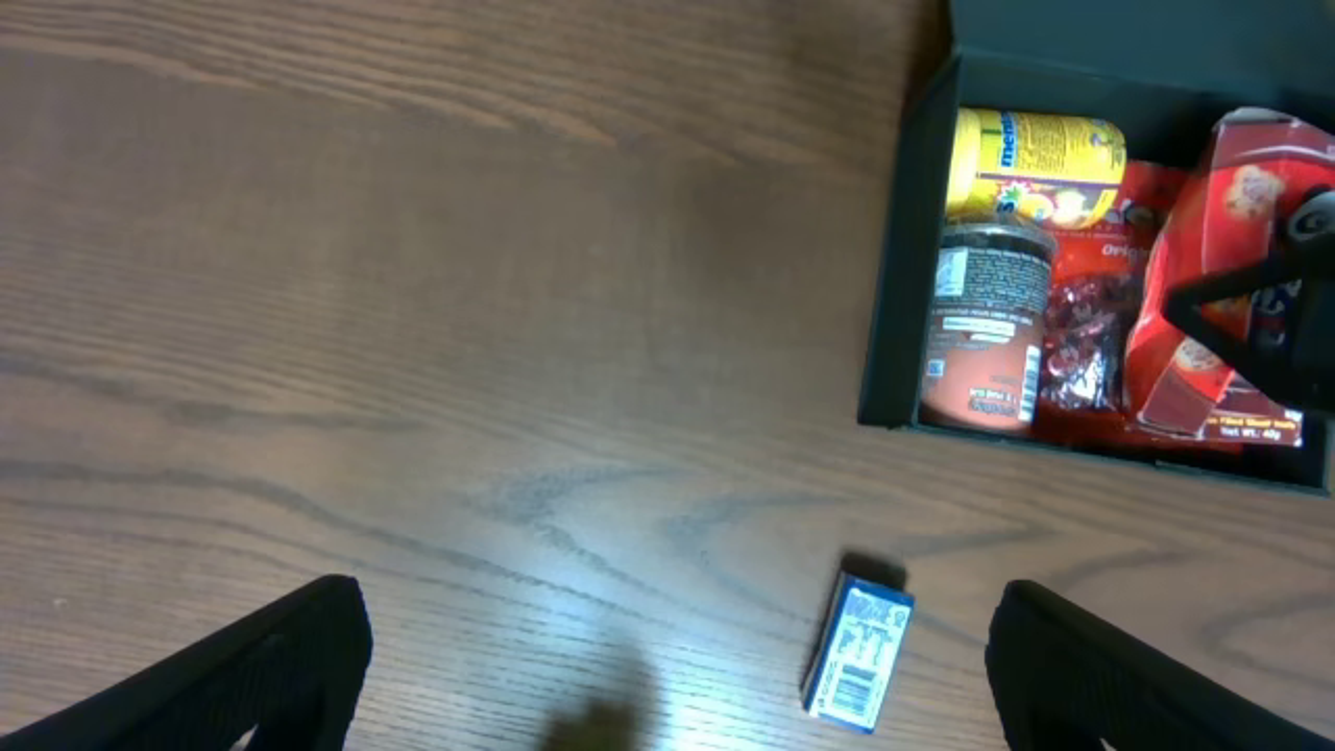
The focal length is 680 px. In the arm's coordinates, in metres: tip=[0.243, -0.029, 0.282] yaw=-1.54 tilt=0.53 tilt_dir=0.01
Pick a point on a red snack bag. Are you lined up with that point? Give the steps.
Red snack bag: pixel (1267, 163)
Spot straight below the gripper: (664, 470)
Error right in the image ~ 0.266 m
Error up in the image ~ 0.144 m
Image right, in the arm's axes = (cos(yaw), sin(yaw)) = (cos(-1.54), sin(-1.54)) = (0.031, -1.000)
Image up, in the arm's axes = (-sin(yaw), cos(yaw)) = (1.000, 0.031)
Move = error right * image right + error up * image up = 0.266 * (0.031, -1.000) + 0.144 * (1.000, 0.031) = (0.152, -0.262) m
Target = tip + move = (0.243, -0.029) + (0.152, -0.262) = (0.395, -0.291) m
Length of the move = sqrt(0.152**2 + (-0.262)**2) = 0.303 m
Lined up (within 0.02 m)? 0.303 >= 0.02, so no
